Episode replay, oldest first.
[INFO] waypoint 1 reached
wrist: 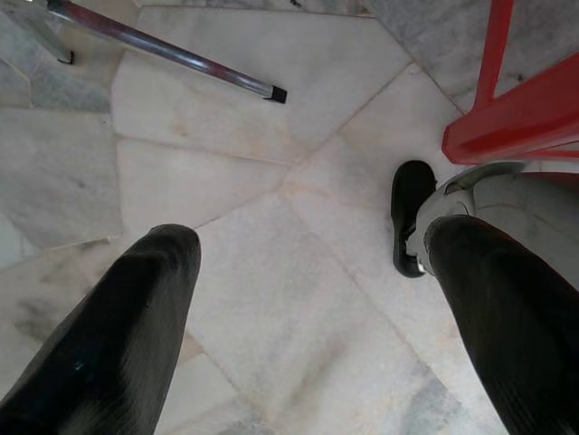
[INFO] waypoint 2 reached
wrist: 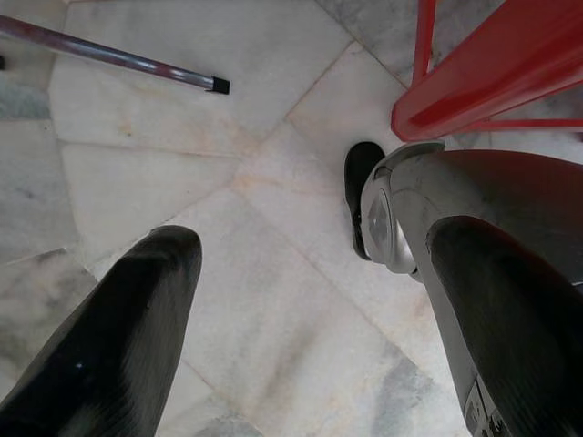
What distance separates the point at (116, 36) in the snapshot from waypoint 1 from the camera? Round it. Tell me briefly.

About 0.42 metres from the camera.

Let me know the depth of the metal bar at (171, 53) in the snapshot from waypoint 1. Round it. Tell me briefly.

0.47 metres from the camera.

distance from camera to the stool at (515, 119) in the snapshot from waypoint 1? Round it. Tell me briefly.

Roughly 0.41 metres from the viewpoint.

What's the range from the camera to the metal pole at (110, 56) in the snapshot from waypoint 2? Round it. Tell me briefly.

Somewhere near 0.46 metres.

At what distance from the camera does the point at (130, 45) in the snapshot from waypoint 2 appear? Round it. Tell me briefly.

Estimated at 0.61 metres.

